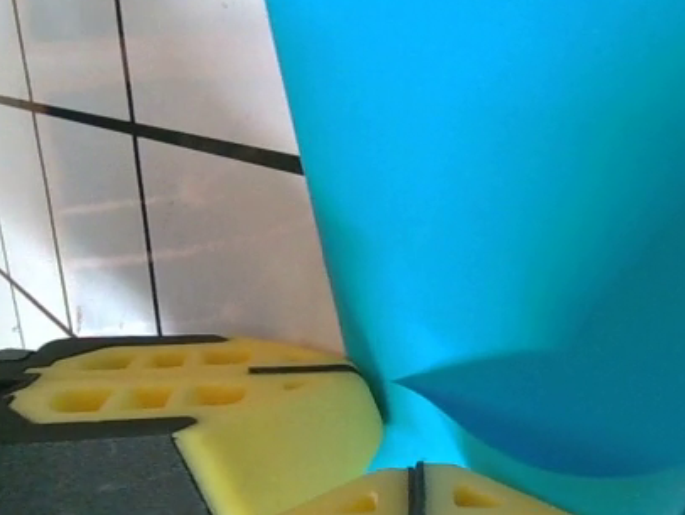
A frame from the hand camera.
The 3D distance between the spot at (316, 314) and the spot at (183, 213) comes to 61 mm.
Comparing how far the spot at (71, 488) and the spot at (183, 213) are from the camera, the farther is the spot at (183, 213).
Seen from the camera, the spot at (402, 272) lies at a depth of 120 mm.
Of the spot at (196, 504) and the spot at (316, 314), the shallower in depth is the spot at (196, 504).
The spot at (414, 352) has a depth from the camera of 122 mm.
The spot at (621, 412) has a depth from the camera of 89 mm.
